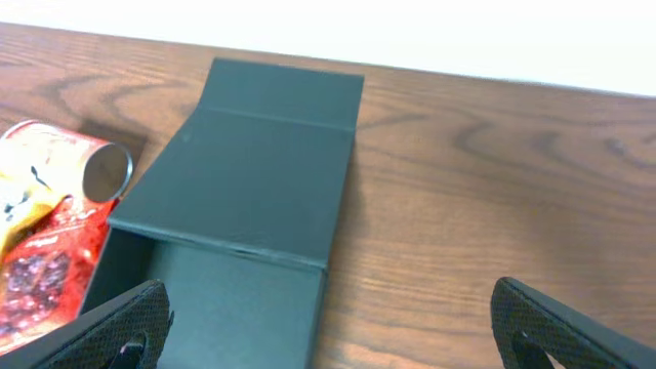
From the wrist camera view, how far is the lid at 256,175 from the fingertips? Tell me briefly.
Around 0.258 m to the lid at 256,175.

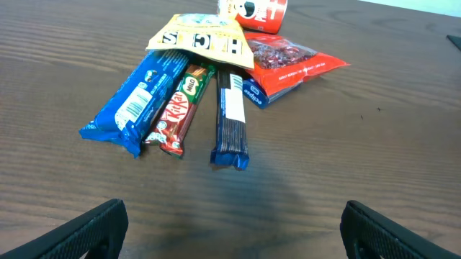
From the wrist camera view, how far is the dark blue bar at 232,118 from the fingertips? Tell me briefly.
Around 0.155 m to the dark blue bar at 232,118.

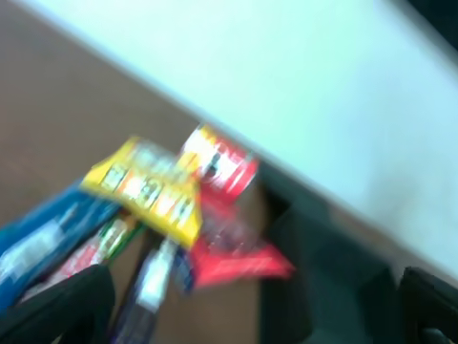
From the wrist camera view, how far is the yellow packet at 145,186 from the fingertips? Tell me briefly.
Around 0.235 m to the yellow packet at 145,186.

